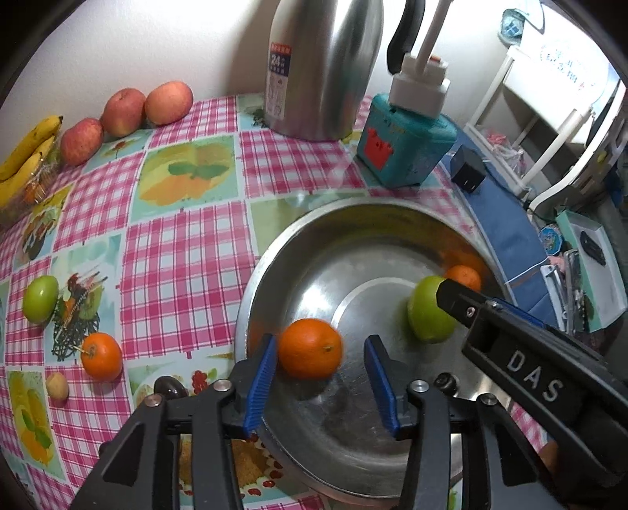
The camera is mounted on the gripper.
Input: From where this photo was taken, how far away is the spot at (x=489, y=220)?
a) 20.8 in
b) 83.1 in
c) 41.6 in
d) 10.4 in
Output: d
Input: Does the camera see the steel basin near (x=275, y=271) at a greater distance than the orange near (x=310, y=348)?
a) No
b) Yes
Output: b
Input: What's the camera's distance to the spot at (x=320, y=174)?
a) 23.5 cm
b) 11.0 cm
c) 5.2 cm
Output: a
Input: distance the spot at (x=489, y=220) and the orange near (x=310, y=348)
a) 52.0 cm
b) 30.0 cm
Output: b
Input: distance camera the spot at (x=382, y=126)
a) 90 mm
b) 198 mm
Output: b
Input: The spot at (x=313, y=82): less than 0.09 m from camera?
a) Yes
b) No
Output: b
